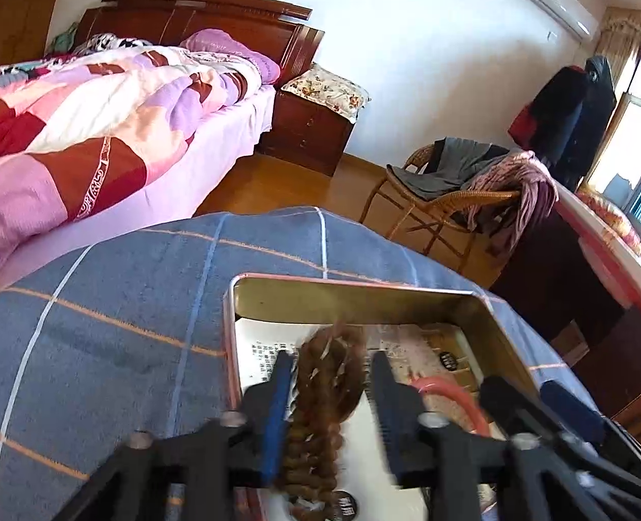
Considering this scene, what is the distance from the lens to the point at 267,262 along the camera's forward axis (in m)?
0.232

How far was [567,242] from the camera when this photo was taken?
3.625ft

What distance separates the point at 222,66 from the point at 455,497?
4.989ft

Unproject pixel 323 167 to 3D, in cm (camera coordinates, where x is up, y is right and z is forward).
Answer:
(62.2, 1.5, 204.2)

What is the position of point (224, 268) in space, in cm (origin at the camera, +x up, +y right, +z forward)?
(-0.5, -6.8, 21.4)

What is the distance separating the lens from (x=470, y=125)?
212.1 centimetres

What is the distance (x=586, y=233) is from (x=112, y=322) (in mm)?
1482

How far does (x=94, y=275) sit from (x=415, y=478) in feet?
0.662

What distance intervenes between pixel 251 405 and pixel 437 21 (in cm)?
254.0

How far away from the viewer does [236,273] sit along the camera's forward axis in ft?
0.703

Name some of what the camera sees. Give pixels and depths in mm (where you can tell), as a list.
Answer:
- dark desk (580, 274): 1106 mm
- open tin box (351, 284): 191 mm
- patchwork quilt (46, 142)
- blue checked cloth (96, 335): 138 mm
- wooden nightstand (310, 127): 1876 mm

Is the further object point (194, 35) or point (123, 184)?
point (194, 35)

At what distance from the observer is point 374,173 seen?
2.385 m

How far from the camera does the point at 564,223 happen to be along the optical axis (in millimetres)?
1136

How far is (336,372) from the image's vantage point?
0.110 metres

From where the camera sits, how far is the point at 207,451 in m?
0.061

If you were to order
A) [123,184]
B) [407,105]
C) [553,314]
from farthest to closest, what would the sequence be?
[407,105], [553,314], [123,184]

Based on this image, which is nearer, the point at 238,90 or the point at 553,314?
the point at 238,90
